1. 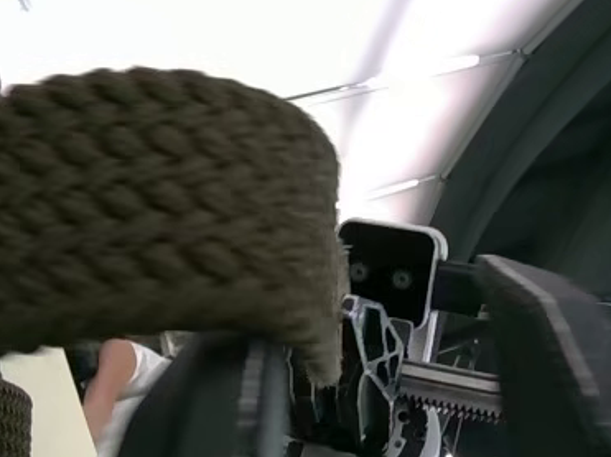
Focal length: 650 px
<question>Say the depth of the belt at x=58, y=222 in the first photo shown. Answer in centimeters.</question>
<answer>7.5 centimeters</answer>
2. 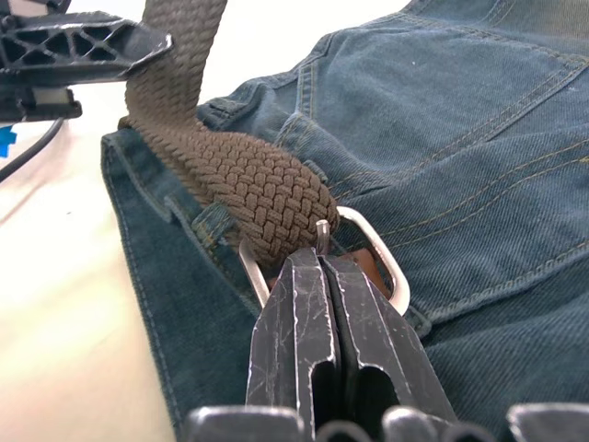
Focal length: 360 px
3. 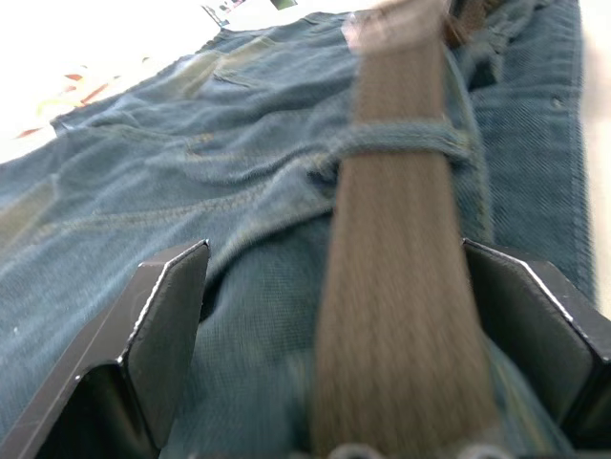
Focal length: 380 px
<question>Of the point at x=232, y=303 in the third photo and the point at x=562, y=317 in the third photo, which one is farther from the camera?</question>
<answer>the point at x=232, y=303 in the third photo</answer>
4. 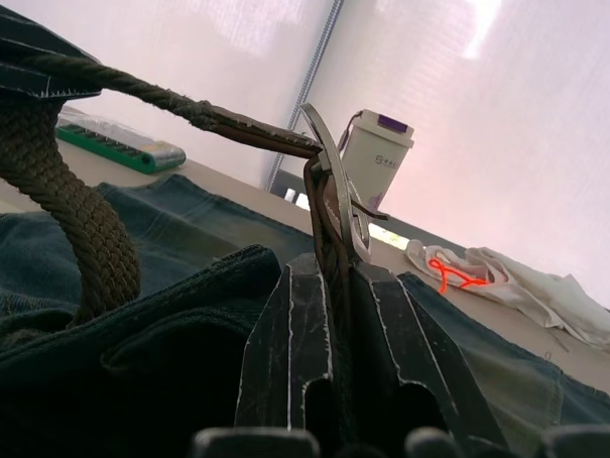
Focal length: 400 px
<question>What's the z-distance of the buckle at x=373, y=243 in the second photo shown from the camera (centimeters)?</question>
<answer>11.8 centimeters</answer>
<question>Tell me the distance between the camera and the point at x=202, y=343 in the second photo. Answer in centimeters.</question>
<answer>12.1 centimeters</answer>
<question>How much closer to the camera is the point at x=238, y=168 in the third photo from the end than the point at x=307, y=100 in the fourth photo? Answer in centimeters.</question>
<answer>71.6 centimeters</answer>
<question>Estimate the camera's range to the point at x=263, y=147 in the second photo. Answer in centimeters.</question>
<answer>12.5 centimeters</answer>
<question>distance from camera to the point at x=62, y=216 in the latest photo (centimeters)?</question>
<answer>12.5 centimeters</answer>
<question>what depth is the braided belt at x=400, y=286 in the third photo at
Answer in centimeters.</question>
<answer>8.0 centimeters</answer>
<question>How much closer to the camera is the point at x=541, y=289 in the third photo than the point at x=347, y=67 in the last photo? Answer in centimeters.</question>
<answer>74.9 centimeters</answer>
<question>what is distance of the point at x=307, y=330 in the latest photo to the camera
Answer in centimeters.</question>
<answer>6.5 centimeters</answer>
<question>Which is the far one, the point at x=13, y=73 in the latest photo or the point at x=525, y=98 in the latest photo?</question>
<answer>the point at x=525, y=98 in the latest photo</answer>
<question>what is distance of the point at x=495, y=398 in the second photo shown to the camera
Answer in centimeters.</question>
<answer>9.4 centimeters</answer>
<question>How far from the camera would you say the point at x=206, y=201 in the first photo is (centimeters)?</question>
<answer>7.5 centimeters</answer>
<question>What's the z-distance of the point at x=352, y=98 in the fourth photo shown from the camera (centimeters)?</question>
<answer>82.0 centimeters</answer>
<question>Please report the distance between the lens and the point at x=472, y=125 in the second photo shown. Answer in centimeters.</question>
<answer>17.9 centimeters</answer>
